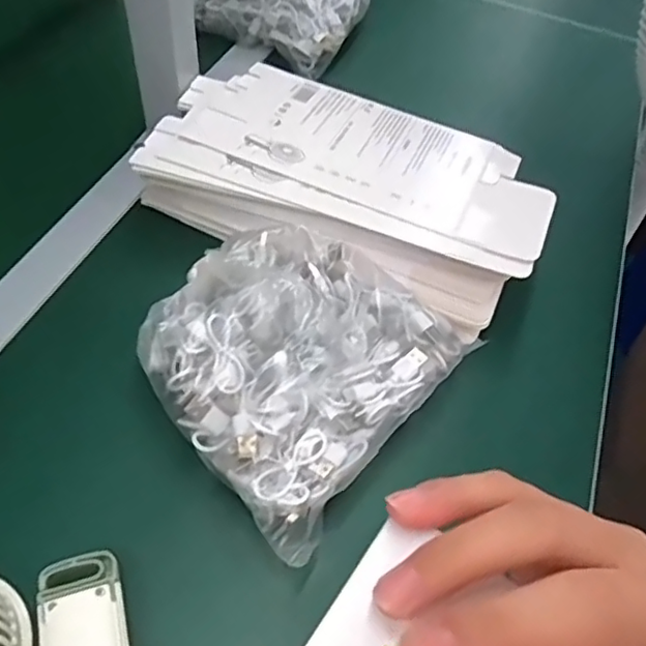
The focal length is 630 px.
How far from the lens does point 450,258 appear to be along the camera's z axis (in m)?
0.45

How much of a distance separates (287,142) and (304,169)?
0.04 m

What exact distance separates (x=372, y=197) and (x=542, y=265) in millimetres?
149

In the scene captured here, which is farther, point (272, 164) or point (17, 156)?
point (17, 156)

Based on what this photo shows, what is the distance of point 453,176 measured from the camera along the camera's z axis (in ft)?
1.63

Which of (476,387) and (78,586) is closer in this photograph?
(78,586)

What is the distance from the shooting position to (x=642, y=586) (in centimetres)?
16.3

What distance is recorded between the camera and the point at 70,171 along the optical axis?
79.8 centimetres

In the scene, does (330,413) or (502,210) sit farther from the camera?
(502,210)

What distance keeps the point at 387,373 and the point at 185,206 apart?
0.705 feet

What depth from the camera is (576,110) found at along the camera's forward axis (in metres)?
0.83

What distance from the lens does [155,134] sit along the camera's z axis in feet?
1.61

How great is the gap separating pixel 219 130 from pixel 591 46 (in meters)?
0.51

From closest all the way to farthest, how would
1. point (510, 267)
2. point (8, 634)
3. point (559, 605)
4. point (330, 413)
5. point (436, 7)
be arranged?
point (559, 605) < point (8, 634) < point (330, 413) < point (510, 267) < point (436, 7)

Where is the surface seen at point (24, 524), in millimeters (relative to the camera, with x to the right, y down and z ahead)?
(-179, 120, 378)

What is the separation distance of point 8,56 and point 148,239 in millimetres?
417

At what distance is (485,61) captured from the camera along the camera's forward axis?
86.5 centimetres

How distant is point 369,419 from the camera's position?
1.253 ft

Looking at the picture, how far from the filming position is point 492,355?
471 millimetres

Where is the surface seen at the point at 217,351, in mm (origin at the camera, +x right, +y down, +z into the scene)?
(-63, 17, 379)

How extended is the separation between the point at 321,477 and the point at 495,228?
22.4 cm

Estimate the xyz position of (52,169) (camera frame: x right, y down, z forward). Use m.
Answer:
(-0.338, -0.192, 0.790)

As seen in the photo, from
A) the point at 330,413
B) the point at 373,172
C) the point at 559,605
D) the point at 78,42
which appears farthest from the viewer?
the point at 78,42
